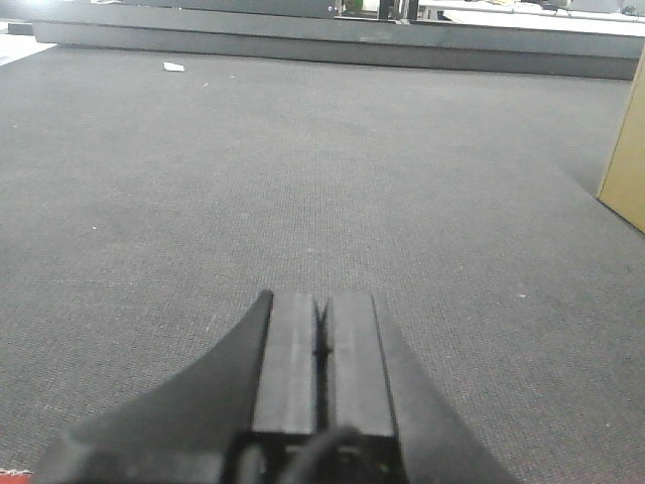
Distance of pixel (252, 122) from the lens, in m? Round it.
0.64 m
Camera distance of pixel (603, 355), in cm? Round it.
29 cm
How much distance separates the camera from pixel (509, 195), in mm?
492 mm
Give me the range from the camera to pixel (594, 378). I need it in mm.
277 mm
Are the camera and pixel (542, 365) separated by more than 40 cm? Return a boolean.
False
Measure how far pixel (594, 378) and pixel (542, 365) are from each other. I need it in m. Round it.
0.03 m
